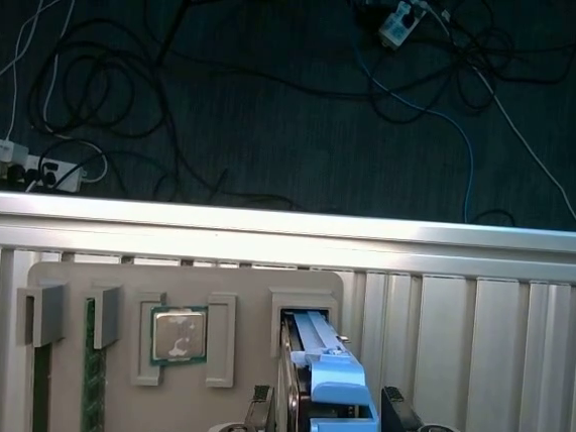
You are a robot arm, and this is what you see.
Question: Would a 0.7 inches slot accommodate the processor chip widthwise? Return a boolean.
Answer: false

